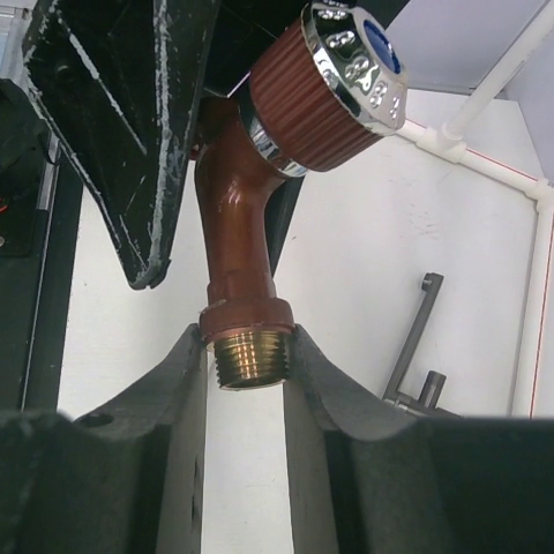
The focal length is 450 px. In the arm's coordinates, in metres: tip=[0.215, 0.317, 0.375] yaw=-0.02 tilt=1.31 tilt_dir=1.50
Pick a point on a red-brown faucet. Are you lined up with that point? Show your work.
Red-brown faucet: at (323, 95)
Spot straight below the gripper: (247, 336)
Offset right in the picture ≈ 0.006 m
Offset up in the picture ≈ 0.039 m
Picture right, in the arm's axes = (cos(yaw), sin(yaw)) = (cos(-0.02), sin(-0.02)) = (1.000, -0.020)
Picture up, in the arm's axes = (-sin(yaw), cos(yaw)) = (0.020, 1.000)
Move = offset right × picture right + offset up × picture up = 0.006 × (1.000, -0.020) + 0.039 × (0.020, 1.000) = (0.007, 0.039) m
Goal = tip + move = (0.215, 0.317) + (0.007, 0.039) = (0.222, 0.356) m
Length of the move = √(0.007² + 0.039²) = 0.040 m
Lined up (within 0.02 m)? 0.040 ≥ 0.02, so no
